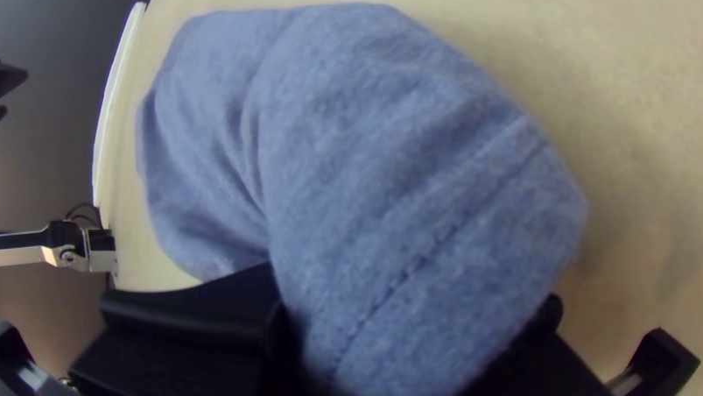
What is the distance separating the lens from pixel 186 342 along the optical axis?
37 millimetres

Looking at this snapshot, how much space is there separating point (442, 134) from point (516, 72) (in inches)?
2.06

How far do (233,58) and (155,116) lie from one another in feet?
0.344

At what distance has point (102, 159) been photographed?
1.804 feet

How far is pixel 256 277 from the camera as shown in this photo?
68 millimetres

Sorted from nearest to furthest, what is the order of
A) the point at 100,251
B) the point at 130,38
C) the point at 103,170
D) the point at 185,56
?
the point at 185,56 → the point at 100,251 → the point at 130,38 → the point at 103,170

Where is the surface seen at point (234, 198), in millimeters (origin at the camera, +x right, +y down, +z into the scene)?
(-52, 1, 126)

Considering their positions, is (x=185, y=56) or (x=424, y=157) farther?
(x=185, y=56)

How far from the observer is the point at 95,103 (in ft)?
2.767

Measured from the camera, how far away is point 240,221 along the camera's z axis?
0.411 ft

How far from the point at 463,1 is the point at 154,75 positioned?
359mm

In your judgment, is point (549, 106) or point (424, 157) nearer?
point (424, 157)

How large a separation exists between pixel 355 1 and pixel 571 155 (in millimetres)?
111

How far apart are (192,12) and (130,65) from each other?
336 millimetres

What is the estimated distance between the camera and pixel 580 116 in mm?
69

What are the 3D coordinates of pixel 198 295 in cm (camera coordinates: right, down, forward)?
(-2.9, 1.9, 5.0)

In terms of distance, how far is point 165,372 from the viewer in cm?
3.1

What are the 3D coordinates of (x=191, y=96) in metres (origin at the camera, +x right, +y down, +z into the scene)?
(-0.098, -0.061, 0.159)

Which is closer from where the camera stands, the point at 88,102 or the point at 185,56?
the point at 185,56

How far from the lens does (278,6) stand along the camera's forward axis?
0.150 meters

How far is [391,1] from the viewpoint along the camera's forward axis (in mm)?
107

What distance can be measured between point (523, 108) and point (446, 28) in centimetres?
4.1

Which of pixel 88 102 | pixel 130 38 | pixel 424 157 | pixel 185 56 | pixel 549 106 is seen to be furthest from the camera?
pixel 88 102
